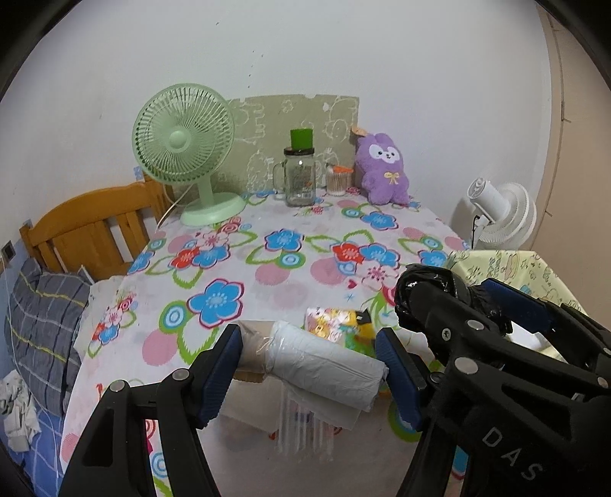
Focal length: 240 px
The green desk fan located at x=183, y=153: less than 500 mm from camera? Reply YES or NO.
YES
Need to know the nearer one: the white fan located at x=503, y=217 or the flowered worktop located at x=267, y=275.
The flowered worktop
what depth is the surface at x=234, y=79 at
451 mm
distance from camera to the surface at x=164, y=343?
250 mm
Can you tell how far the surface at x=245, y=374 is from the camera?
108 mm
